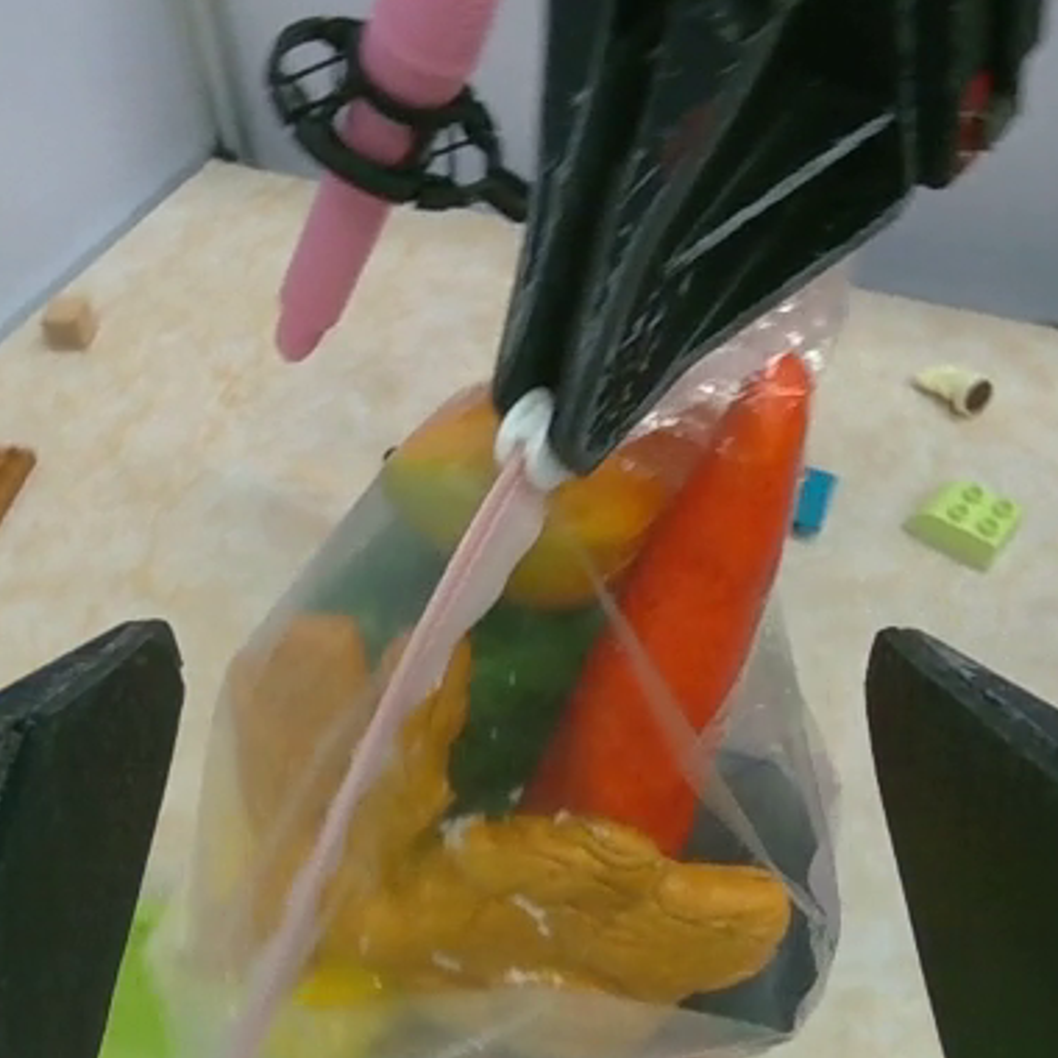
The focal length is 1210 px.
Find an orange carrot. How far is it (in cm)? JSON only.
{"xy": [691, 588], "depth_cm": 24.4}
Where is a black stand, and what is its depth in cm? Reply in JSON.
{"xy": [385, 101], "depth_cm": 46.0}
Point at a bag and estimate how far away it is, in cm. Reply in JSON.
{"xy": [510, 783], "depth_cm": 26.4}
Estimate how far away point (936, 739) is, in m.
0.123
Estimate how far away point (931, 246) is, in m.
0.789
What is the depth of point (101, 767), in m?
0.124
